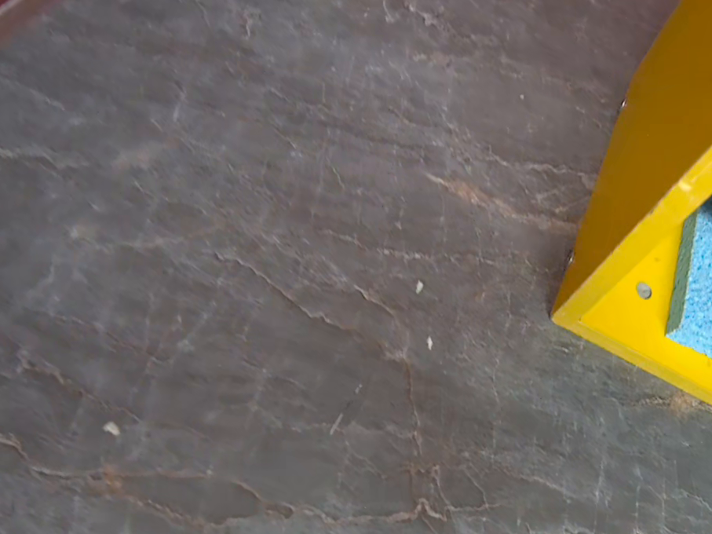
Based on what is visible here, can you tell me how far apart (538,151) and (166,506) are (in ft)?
0.860

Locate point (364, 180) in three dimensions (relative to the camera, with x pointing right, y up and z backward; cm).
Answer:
(0.8, 4.4, -30.3)

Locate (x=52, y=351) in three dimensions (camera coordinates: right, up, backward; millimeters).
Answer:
(-121, -34, -255)

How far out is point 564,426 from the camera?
24.7 centimetres

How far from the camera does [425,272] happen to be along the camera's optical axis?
281 mm

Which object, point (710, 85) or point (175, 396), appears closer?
point (710, 85)

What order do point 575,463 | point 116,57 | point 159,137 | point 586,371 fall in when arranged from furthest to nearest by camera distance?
point 116,57 > point 159,137 > point 586,371 > point 575,463

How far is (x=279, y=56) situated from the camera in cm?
33.6

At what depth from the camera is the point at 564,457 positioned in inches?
9.47

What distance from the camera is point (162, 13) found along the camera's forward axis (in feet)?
1.122

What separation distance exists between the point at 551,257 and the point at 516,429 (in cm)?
9.7

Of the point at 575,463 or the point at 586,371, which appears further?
the point at 586,371

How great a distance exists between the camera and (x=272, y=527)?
0.741ft

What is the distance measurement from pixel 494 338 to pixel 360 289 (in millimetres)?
72

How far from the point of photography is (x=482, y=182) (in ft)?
1.012

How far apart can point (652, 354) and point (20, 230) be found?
305 mm

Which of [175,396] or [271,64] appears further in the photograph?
[271,64]

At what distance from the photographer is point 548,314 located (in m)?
0.274

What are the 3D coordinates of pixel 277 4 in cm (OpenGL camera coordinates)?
(-4.2, 14.6, -35.4)

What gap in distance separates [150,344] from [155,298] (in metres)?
0.021

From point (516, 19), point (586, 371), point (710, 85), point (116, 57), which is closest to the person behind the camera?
point (710, 85)

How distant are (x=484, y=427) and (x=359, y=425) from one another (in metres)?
0.059

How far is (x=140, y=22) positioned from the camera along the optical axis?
33.8 cm
